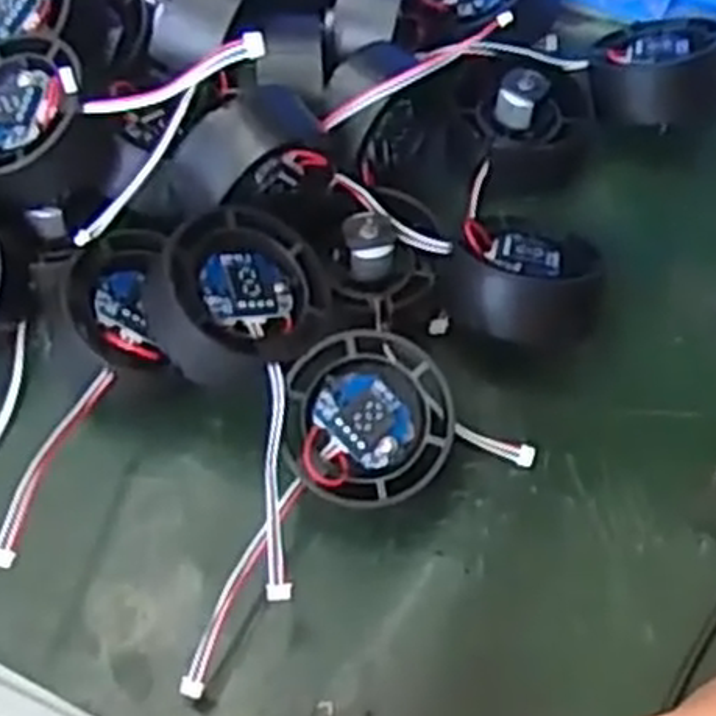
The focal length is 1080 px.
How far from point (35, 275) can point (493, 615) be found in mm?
191

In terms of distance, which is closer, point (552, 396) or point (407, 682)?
point (407, 682)

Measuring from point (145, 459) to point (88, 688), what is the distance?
74 millimetres

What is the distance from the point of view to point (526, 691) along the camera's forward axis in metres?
0.307

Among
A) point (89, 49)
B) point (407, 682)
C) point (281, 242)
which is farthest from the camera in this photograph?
point (89, 49)

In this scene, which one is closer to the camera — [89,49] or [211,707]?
[211,707]

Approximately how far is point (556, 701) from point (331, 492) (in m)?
0.090

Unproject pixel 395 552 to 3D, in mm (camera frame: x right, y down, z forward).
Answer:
(12, 61, 333)

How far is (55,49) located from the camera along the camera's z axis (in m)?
0.362

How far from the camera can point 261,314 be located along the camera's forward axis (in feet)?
1.092

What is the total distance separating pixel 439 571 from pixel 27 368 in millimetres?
154

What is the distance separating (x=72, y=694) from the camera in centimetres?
31.1

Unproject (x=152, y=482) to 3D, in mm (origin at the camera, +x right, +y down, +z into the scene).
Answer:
(-65, 40, 348)

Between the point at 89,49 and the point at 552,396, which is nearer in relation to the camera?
the point at 552,396

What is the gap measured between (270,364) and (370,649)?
0.294 feet

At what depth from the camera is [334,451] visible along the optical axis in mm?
330

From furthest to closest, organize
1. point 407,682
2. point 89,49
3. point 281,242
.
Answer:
point 89,49
point 281,242
point 407,682

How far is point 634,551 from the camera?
332 millimetres

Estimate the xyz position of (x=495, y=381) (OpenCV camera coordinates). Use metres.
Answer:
(0.048, 0.008, 0.371)

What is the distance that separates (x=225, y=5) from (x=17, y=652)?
21.8 cm

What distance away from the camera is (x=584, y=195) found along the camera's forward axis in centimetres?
42.3

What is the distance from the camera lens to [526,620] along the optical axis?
1.044 feet

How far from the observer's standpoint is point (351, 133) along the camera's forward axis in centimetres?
37.3
